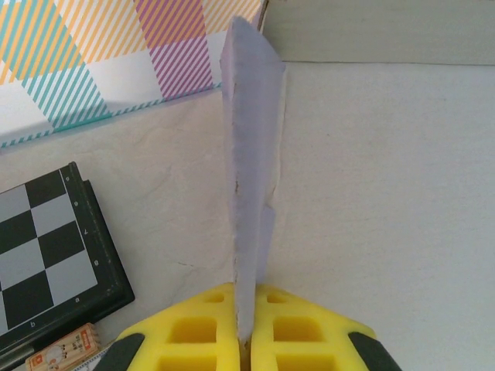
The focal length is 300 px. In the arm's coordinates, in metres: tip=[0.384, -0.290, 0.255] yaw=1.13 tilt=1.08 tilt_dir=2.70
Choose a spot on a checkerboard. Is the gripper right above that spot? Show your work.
Checkerboard: at (60, 267)
Spot straight below the gripper: (245, 301)
Offset right in the image ≈ -0.181 m
Offset up in the image ≈ 0.086 m
Image right, in the arm's axes = (cos(yaw), sin(yaw)) = (cos(1.13), sin(1.13)) = (0.427, 0.904)
Image up, in the arm's axes = (-sin(yaw), cos(yaw)) = (-0.904, 0.427)
Move = offset right · image right + offset up · image up = -0.181 · (0.427, 0.904) + 0.086 · (-0.904, 0.427) = (-0.155, -0.127) m
New position = tip + move = (0.384, -0.290) + (-0.155, -0.127) = (0.229, -0.417) m
Distance to move = √((-0.155)² + (-0.127)²) = 0.200 m
Lined up (within 0.02 m)? 0.200 ≥ 0.02, so no
